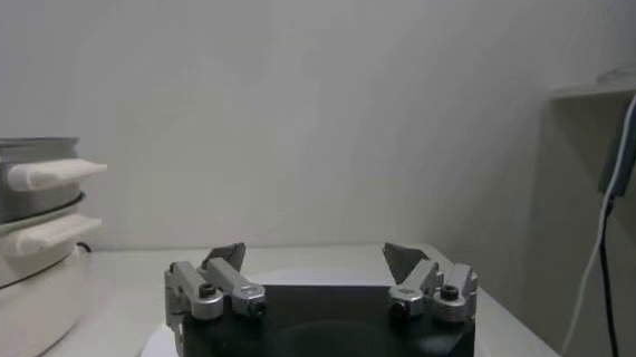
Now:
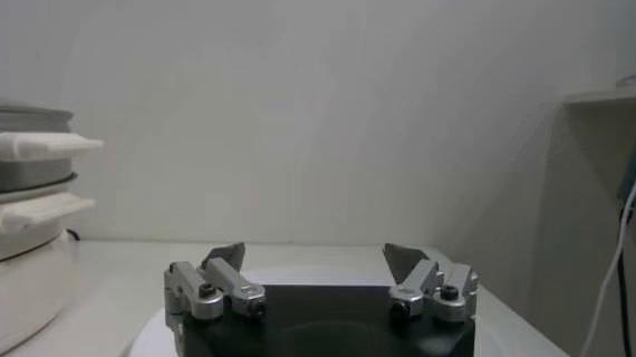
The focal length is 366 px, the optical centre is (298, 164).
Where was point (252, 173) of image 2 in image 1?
[251, 181]
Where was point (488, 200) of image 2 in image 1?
[479, 196]
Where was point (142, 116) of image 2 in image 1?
[143, 132]
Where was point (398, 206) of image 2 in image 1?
[393, 206]
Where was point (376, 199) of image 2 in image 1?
[371, 200]
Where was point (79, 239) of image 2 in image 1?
[91, 251]
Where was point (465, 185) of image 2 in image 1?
[457, 183]
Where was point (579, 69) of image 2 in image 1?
[562, 65]
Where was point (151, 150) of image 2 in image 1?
[153, 163]
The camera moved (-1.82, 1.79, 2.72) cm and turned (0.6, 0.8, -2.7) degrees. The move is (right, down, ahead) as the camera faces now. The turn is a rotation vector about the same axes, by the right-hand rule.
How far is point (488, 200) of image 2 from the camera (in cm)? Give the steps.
In image 1: (479, 196)
Lens distortion: small
Without the rotation = (479, 196) rotated by (-0.6, -0.8, 2.7) degrees = (471, 208)
Parallax in x = 471 - 488 = -17 px
Pixels from centre = 471 - 298 = 173 px
Depth = (focal length * move right - pixels from centre * move ahead) / parallax = (366 * (-1.82) - 173 * 2.72) / (-17) = (-666.12 - 470.56) / (-17) = -1136.68 / (-17) = 66.9 cm
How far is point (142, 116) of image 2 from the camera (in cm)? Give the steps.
In image 1: (143, 132)
Lens distortion: small
Without the rotation = (143, 132) rotated by (-0.6, -0.8, 2.7) degrees = (139, 128)
Parallax in y = 128 - 116 = 12 px
Pixels from centre = 128 - 164 = -36 px
Depth = (focal length * move down - pixels from centre * move ahead) / parallax = (366 * 1.79 - (-36) * 2.72) / 12 = (655.14 - (-97.92)) / 12 = 753.06 / 12 = 62.8 cm
